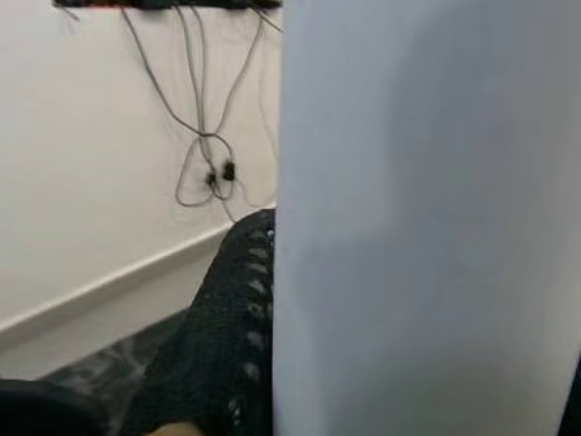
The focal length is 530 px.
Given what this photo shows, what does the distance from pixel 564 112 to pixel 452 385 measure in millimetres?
31

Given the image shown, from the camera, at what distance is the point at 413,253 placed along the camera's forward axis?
5.8cm

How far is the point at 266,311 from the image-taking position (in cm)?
6.7

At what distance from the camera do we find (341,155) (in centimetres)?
5.9

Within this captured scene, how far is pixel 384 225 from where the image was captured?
2.30 inches

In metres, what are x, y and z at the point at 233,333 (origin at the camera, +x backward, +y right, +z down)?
(-0.064, -0.007, 0.014)

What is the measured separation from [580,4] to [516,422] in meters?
0.044

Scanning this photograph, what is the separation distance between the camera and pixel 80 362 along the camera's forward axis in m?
0.350

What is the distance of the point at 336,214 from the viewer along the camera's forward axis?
6.0 centimetres

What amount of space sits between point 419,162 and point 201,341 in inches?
1.27

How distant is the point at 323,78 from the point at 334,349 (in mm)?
30

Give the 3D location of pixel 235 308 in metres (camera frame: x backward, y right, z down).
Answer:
(-0.066, -0.007, 0.011)

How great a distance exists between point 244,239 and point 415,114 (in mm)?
38

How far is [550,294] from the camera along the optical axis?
0.195ft

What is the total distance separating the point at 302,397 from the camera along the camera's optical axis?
60mm

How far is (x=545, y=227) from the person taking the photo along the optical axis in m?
0.057

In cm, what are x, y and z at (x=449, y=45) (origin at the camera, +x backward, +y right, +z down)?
(-5.0, 1.6, -1.7)
